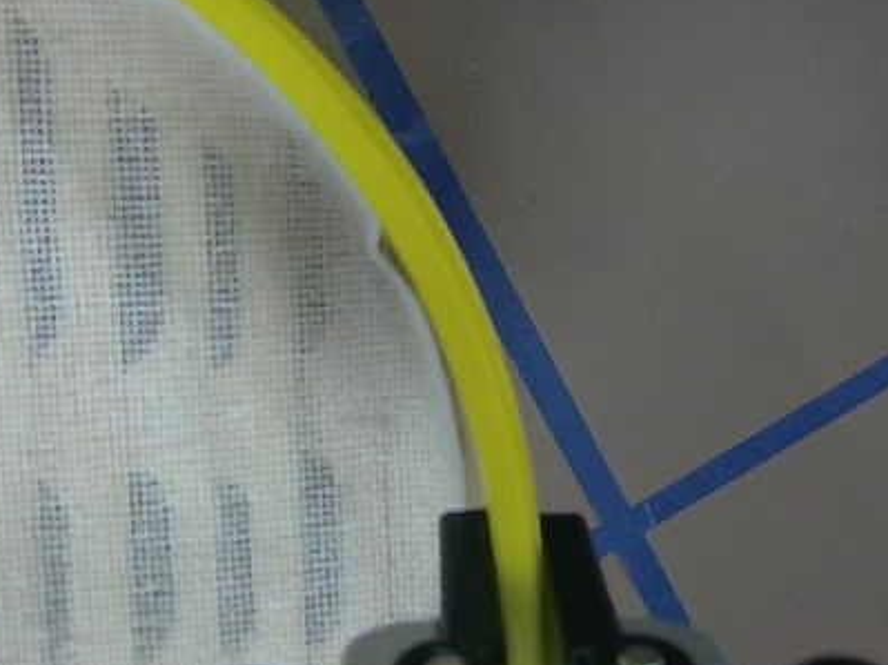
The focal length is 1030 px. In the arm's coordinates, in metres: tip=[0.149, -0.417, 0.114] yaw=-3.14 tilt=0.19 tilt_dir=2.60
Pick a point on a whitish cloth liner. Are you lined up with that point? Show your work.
Whitish cloth liner: pixel (10, 334)
Going straight down, the gripper lands at: (406, 336)
Offset right in the image ≈ -0.077 m
Offset up in the image ≈ 0.036 m
Image right, in the arm's axes = (cos(yaw), sin(yaw)) = (cos(-3.14), sin(-3.14)) = (-1.000, -0.002)
Image up, in the arm's axes = (-sin(yaw), cos(yaw)) = (0.002, -1.000)
Move = offset right × image right + offset up × image up = -0.077 × (-1.000, -0.002) + 0.036 × (0.002, -1.000) = (0.077, -0.036) m
Target = tip + move = (0.149, -0.417) + (0.077, -0.036) = (0.226, -0.453) m
Length of the move = √(0.077² + (-0.036)²) = 0.085 m
Lined up (within 0.02 m)? 0.085 ≥ 0.02, so no
